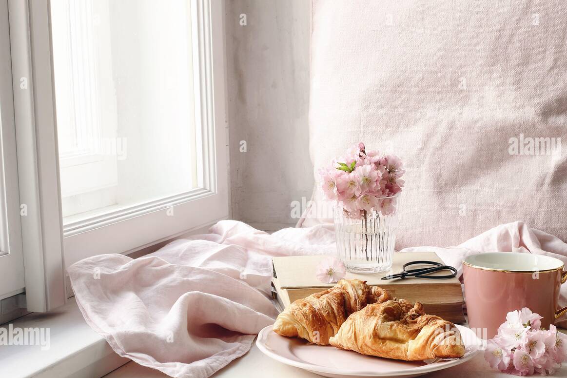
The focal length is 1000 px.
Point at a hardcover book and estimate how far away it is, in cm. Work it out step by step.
Location: (407, 288)
Opposite edges: (274, 273), (462, 294)
Size in pixels = √((462 − 274)² + (294 − 273)²) = 189 px
True size ≈ 20.0 cm
Depth = focal length × true size ÷ size in pixels = 1000 × 20.0 ÷ 189 = 105.8 cm
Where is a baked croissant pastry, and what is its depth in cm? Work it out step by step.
Location: (399, 332)
Opposite edges: (339, 328), (460, 339)
Size in pixels = √((460 − 339)² + (339 − 328)²) = 121 px
True size ≈ 11.2 cm
Depth = focal length × true size ÷ size in pixels = 1000 × 11.2 ÷ 121 = 92.6 cm
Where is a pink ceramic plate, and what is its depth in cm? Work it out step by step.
Location: (352, 359)
Opposite edges: (255, 344), (472, 357)
Size in pixels = √((472 − 255)² + (357 − 344)²) = 217 px
True size ≈ 20.1 cm
Depth = focal length × true size ÷ size in pixels = 1000 × 20.1 ÷ 217 = 92.6 cm
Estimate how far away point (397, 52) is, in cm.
128.1
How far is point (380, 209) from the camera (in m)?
1.080
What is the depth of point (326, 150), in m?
1.331
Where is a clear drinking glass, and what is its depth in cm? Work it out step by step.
Location: (367, 237)
Opposite edges: (350, 271), (391, 196)
Size in pixels = √((391 − 350)² + (271 − 196)²) = 85 px
True size ≈ 9.4 cm
Depth = focal length × true size ÷ size in pixels = 1000 × 9.4 ÷ 85 = 110.6 cm
